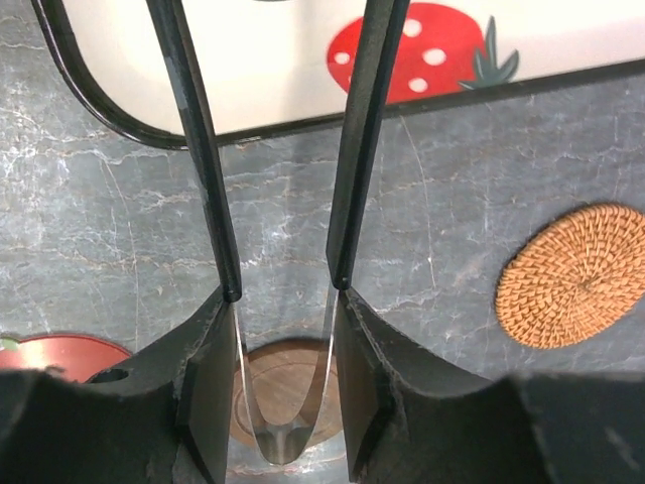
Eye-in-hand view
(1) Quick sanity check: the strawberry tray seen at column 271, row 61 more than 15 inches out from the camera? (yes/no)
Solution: No
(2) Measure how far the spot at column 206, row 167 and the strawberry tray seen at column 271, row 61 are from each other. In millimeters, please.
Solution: 83 millimeters
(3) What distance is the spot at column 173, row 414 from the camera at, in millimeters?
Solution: 61 millimeters
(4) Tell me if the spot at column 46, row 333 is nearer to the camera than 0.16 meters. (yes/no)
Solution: No
